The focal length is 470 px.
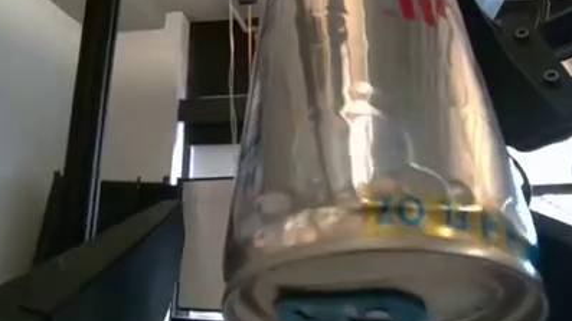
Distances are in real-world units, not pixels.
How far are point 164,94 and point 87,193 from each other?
10.533 feet

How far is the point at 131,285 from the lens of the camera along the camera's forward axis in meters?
0.082

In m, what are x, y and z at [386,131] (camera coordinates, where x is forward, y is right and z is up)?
(0.074, 0.016, 0.005)

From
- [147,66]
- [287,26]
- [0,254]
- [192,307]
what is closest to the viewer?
[287,26]

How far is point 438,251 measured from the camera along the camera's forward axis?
0.213 feet

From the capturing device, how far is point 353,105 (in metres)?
0.077

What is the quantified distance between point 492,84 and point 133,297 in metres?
0.135

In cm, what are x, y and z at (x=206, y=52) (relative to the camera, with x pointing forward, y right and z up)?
(372.8, -63.4, 87.2)

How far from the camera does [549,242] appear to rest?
0.083 m

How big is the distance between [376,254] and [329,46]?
0.128 ft

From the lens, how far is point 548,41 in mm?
198

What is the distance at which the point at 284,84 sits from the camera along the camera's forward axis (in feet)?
0.278

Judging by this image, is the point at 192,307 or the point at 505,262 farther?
the point at 192,307

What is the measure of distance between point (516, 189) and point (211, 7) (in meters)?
3.765

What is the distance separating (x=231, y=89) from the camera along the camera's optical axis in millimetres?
3626

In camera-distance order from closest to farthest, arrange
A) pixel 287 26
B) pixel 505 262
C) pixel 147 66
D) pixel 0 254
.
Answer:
pixel 505 262, pixel 287 26, pixel 0 254, pixel 147 66

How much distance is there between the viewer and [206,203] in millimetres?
3351

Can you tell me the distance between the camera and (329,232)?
0.220 feet

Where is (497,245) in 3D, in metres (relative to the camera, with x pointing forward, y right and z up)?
(0.067, 0.030, -0.012)

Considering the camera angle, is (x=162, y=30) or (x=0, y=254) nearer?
(x=0, y=254)

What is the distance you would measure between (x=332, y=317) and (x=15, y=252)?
3016mm

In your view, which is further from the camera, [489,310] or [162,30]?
[162,30]

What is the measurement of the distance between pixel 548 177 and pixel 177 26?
118.64 inches
